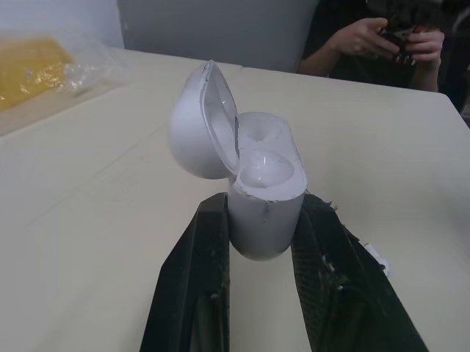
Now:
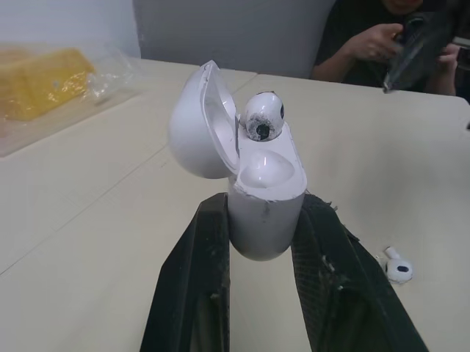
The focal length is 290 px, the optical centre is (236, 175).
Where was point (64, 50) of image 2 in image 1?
[37, 39]
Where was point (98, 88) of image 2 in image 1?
[75, 80]
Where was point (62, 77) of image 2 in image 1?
[36, 67]
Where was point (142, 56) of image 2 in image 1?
[125, 46]
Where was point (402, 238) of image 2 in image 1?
[381, 236]
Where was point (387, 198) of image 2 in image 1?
[368, 194]
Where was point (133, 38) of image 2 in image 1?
[115, 29]
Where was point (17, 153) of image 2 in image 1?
out of view
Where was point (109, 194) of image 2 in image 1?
[82, 191]
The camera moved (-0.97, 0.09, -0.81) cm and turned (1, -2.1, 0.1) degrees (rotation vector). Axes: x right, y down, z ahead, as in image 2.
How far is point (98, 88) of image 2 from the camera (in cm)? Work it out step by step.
Match in image 1: (75, 80)
Lens distortion: small
Corrected for the turn = (75, 80) rotated by (-1, 2.1, -0.1) degrees = (89, 88)
Parallax in x = 89 - 98 = -9 px, too small to triangulate
Estimated depth ≈ 45.3 cm
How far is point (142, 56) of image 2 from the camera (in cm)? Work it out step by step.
Match in image 1: (125, 46)
Lens distortion: small
Corrected for the turn = (125, 46) rotated by (-1, 2.1, -0.1) degrees = (138, 54)
Parallax in x = 138 - 142 = -4 px, too small to triangulate
Estimated depth ≈ 77.7 cm
